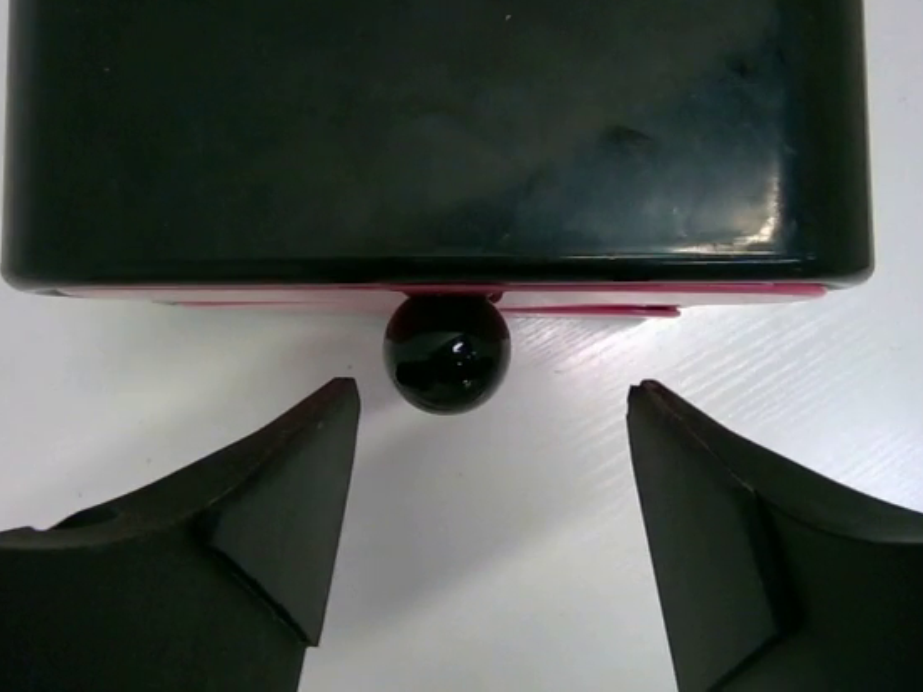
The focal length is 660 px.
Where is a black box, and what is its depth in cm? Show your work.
Pixel: (444, 74)
Edge pixels: (9, 93), (865, 93)
Apparent size = 865 - 9 = 856 px
Physical size ≈ 17.7 cm
Depth = focal length · physical size / apparent size = 660 · 17.7 / 856 = 13.6 cm
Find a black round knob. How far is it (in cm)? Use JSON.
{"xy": [446, 356], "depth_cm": 14.9}
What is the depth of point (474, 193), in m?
0.128
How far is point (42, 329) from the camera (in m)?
0.305
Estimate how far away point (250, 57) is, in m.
0.129
